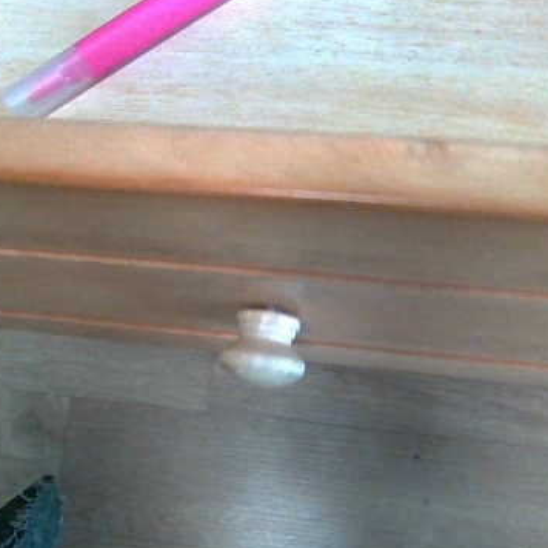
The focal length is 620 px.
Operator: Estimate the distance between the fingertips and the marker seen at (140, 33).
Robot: 21.1 centimetres
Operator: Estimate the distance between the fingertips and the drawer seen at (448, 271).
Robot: 6.1 centimetres
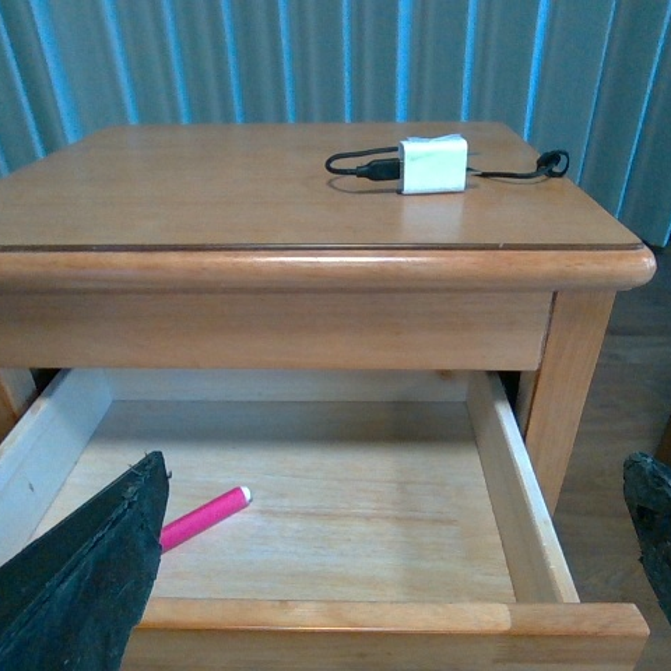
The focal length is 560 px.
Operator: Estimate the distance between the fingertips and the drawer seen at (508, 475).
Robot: 29.2 centimetres
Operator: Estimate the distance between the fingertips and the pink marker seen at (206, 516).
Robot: 33.5 centimetres
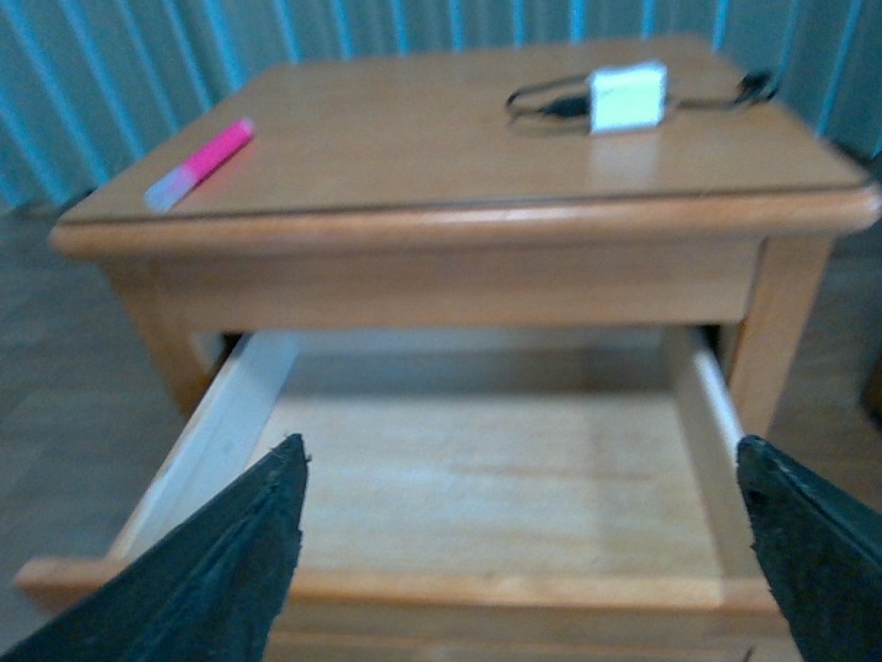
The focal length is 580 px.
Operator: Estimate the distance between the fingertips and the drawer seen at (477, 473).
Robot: 33.2 centimetres
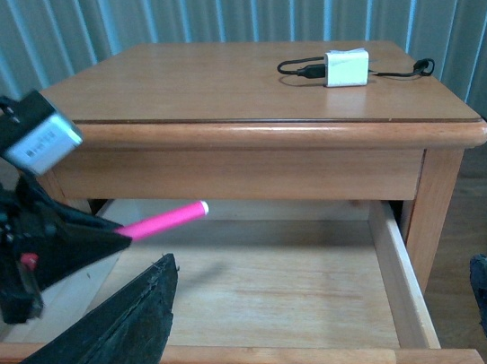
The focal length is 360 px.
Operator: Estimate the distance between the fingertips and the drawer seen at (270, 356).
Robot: 16.0 centimetres
